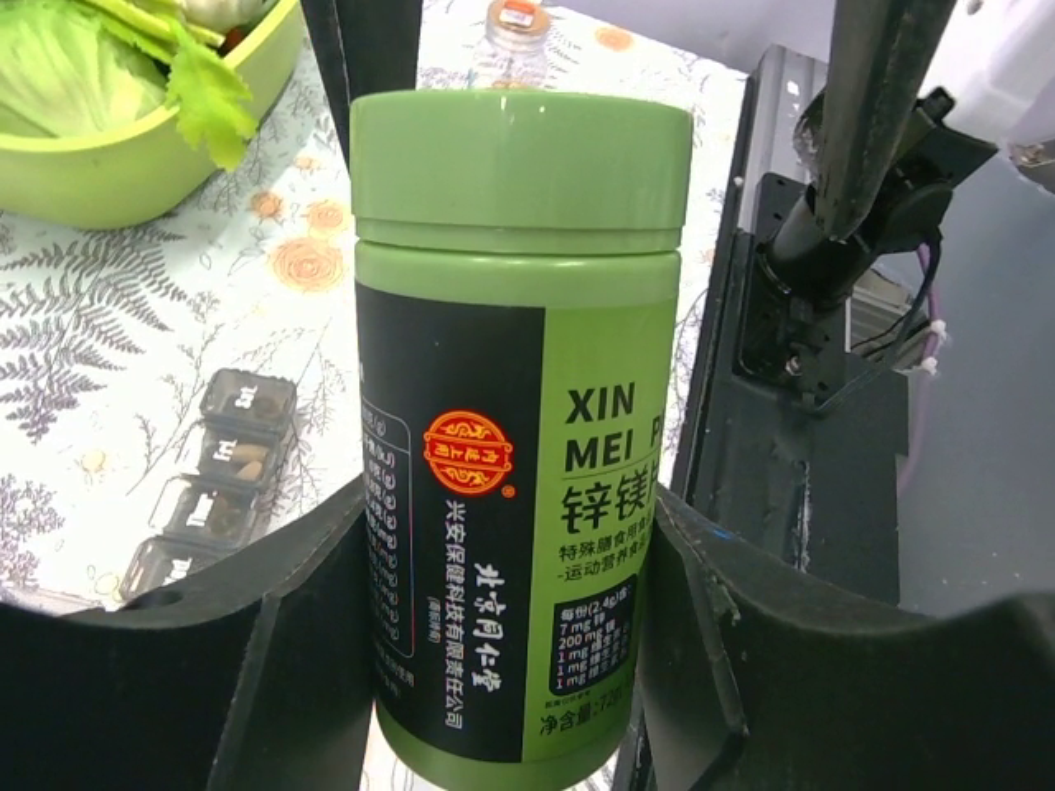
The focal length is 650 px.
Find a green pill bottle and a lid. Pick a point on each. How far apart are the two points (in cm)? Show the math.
Green pill bottle: at (521, 213), depth: about 7.4 cm
Lid: at (488, 172), depth: about 7.4 cm
Gap in the image plane: about 0.6 cm
Depth gap = 7.4 - 7.4 = 0.0 cm
Total distance = sqrt(gap in the image plane^2 + depth gap^2) = sqrt(0.6^2 + 0.0^2) = 0.6 cm
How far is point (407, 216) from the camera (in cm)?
7.9
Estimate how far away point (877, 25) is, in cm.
8.9
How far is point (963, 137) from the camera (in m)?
0.304
